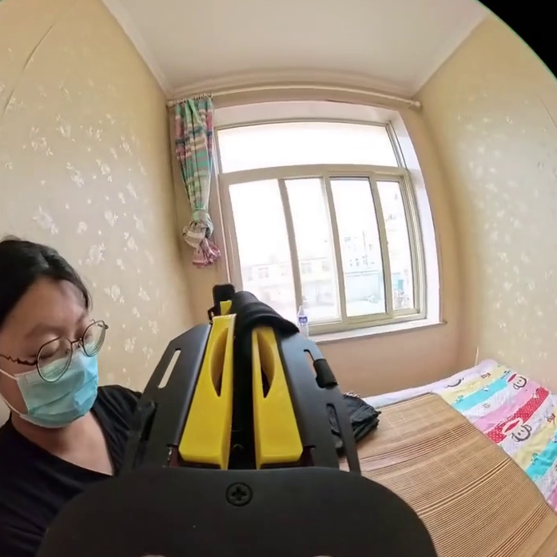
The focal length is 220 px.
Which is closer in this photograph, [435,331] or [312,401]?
[312,401]

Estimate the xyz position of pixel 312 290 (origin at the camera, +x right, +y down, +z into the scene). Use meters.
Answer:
(0.268, 0.087, 1.743)

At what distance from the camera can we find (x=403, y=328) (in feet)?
5.28

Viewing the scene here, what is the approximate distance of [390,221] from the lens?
187.3cm

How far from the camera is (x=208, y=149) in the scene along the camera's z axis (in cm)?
146.1

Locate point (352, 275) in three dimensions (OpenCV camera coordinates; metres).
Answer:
(0.601, -0.039, 1.792)

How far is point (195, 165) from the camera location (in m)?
1.43

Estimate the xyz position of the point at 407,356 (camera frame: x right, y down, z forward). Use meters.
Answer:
(1.060, 0.562, 1.593)

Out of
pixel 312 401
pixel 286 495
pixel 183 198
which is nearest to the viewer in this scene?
pixel 286 495

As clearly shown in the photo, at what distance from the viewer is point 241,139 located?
184.4cm

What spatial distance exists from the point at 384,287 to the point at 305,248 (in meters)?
0.75

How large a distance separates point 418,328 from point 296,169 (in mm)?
1610

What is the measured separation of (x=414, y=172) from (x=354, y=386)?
1.90 m

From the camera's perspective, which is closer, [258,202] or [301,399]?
[301,399]

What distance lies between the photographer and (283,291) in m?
1.72

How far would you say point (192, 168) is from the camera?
1.43 meters

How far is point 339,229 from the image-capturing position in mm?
1804

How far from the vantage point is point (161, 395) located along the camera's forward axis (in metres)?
0.06

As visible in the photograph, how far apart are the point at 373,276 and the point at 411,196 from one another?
85.3 centimetres

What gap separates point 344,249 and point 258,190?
2.721 feet

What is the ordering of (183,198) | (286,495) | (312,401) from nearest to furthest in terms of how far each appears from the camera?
(286,495) → (312,401) → (183,198)

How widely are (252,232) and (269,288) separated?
455mm

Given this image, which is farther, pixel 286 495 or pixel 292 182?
pixel 292 182
